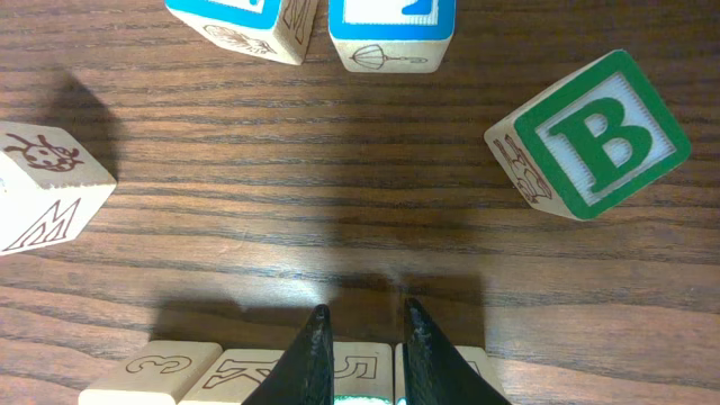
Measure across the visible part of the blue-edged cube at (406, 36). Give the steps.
True size ≈ 2.9 cm
Opposite edges: (331, 36), (451, 36)
Size in the image = 451 - 331 = 120 px
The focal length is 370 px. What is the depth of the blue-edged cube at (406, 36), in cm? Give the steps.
Depth = focal length × true size / size in the image = 370 × 2.9 / 120 = 8.9 cm
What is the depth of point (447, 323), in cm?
12.2
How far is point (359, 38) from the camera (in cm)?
8.8
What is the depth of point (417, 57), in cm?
10.0
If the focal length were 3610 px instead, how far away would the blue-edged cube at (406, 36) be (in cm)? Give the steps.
Depth = focal length × true size / size in the image = 3610 × 2.9 / 120 = 87.2 cm
